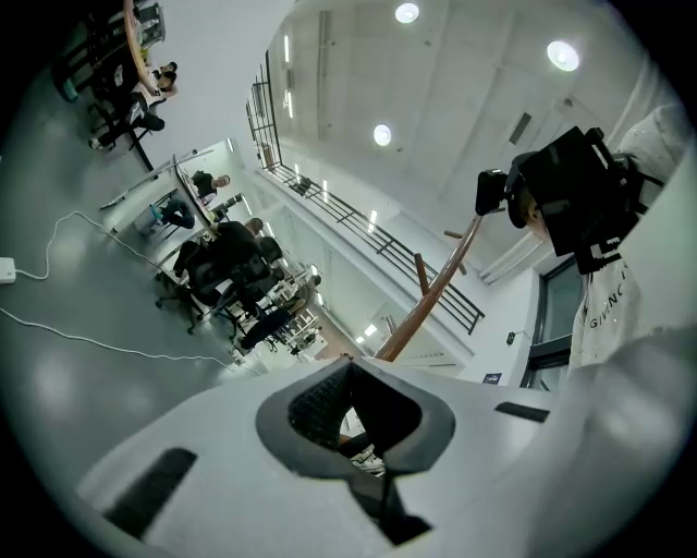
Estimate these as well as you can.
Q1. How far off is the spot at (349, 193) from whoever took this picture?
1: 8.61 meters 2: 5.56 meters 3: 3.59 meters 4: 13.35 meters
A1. 2

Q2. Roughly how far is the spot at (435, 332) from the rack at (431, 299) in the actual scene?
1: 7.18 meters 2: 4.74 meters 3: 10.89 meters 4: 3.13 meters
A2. 4

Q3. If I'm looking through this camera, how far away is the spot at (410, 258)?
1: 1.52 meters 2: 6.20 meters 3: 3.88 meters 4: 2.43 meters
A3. 3

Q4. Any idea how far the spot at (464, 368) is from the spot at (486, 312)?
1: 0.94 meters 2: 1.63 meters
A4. 2

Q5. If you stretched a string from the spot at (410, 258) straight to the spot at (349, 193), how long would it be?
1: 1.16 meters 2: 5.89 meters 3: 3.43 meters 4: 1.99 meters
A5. 3

